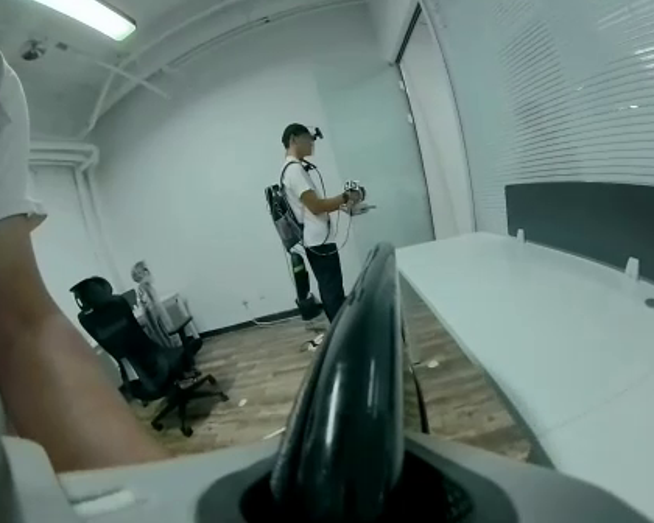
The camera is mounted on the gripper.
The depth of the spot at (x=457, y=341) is 39 cm.
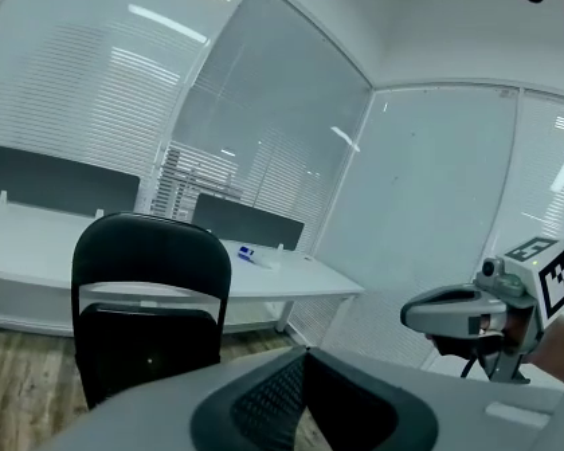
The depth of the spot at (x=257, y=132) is 128 cm.
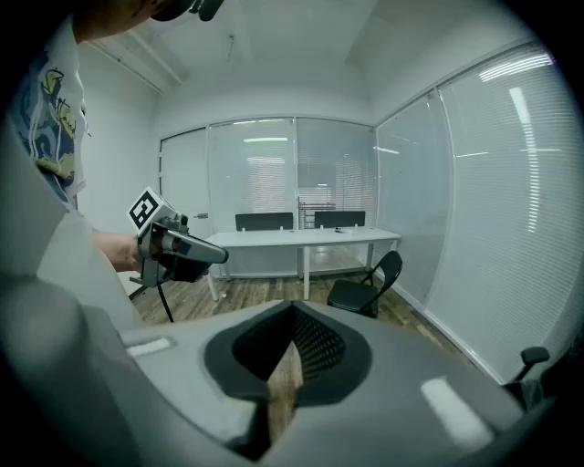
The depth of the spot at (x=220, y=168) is 170 cm.
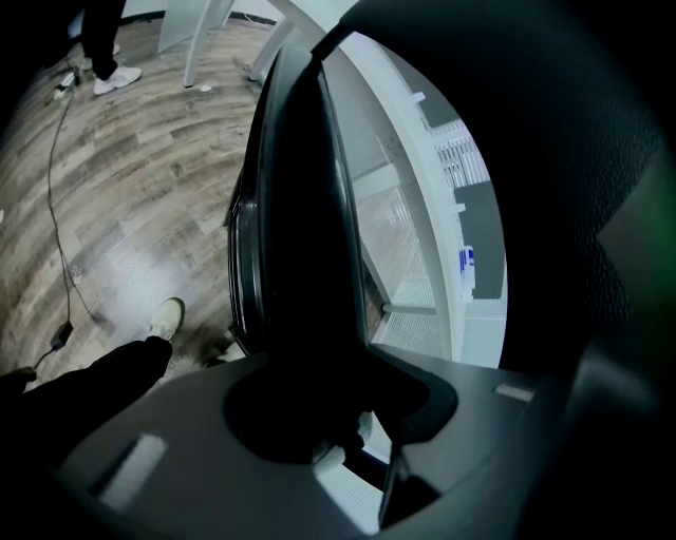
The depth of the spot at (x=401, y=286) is 137 cm.
